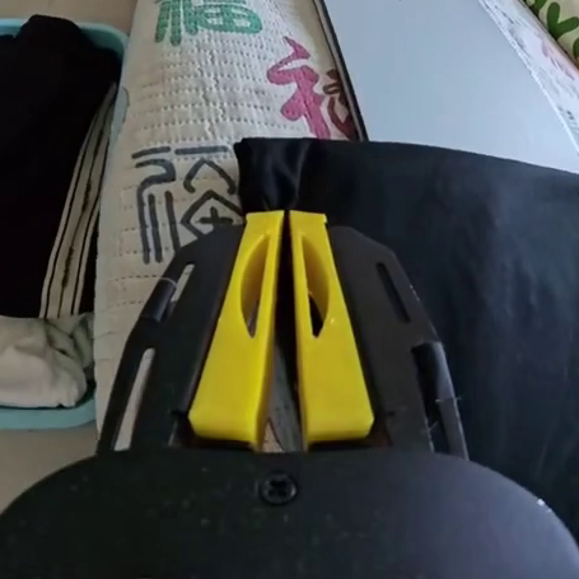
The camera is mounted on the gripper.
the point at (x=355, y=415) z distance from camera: 0.07 metres.
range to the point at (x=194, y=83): 0.21 metres.
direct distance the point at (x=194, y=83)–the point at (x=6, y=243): 0.27 metres.
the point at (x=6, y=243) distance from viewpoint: 0.30 metres.
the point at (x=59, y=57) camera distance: 0.34 metres.
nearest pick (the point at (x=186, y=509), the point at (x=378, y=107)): The point at (x=186, y=509).
